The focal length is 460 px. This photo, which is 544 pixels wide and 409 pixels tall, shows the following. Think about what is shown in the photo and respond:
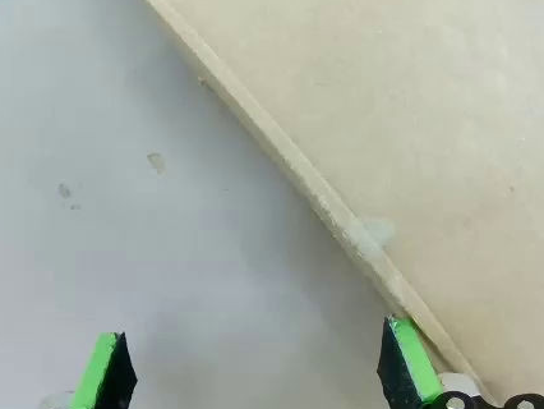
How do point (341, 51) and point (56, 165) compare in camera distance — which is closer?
point (341, 51)

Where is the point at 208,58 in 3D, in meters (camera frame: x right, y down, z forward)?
(-0.020, -0.048, 0.144)

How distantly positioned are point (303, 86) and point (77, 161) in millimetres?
175

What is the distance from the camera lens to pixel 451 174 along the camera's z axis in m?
0.124

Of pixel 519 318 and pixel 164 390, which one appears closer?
pixel 519 318

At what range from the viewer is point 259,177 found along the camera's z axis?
247 millimetres

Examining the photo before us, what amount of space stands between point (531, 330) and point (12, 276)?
273mm

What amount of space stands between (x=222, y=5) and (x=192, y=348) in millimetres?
176

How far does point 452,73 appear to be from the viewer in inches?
4.71

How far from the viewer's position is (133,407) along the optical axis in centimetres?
23.9

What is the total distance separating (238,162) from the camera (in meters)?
0.248

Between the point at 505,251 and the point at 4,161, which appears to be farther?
the point at 4,161

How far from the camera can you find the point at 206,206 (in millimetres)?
248

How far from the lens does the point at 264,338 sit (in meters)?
0.237

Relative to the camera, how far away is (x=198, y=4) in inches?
5.63

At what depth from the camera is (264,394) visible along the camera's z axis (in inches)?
9.22

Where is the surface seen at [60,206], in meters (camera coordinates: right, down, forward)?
(-0.125, 0.001, 0.255)

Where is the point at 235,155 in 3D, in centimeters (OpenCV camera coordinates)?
(-1.9, -2.7, 24.9)

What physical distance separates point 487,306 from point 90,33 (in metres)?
0.266

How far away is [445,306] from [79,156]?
21.7cm

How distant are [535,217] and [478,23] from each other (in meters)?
0.056
